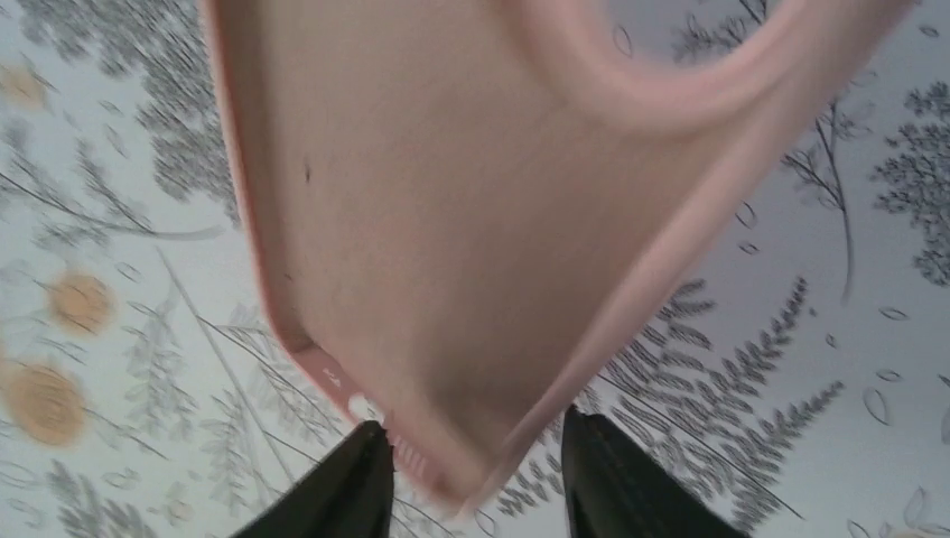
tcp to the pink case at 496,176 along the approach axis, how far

around 4.8 centimetres

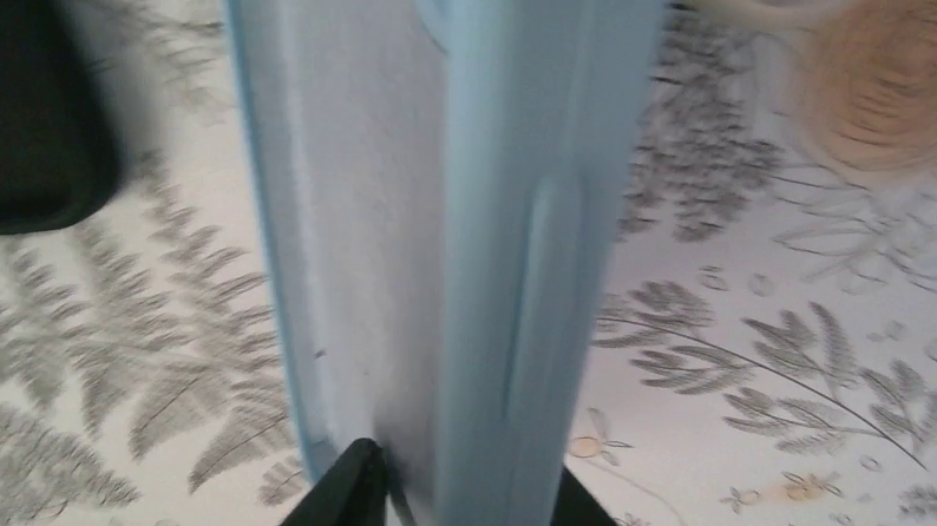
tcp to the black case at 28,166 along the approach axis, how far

around 1.8 centimetres

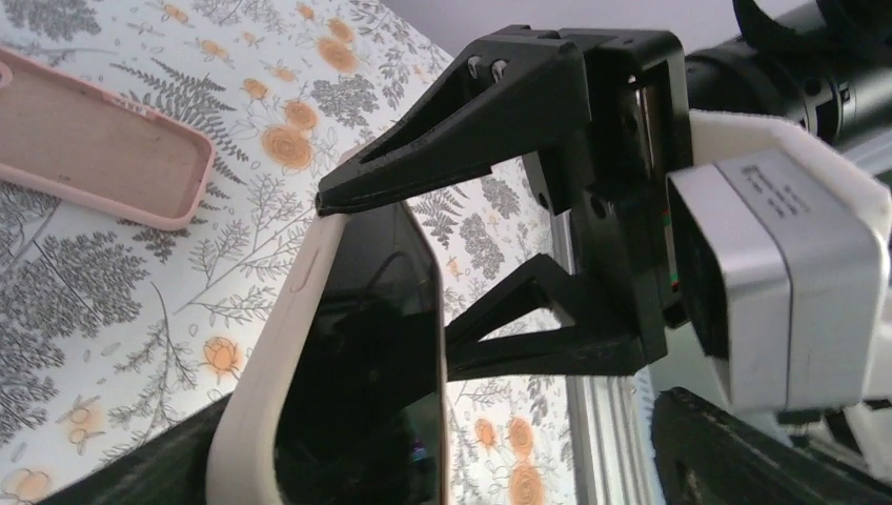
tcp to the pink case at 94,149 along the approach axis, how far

around 18.9 centimetres

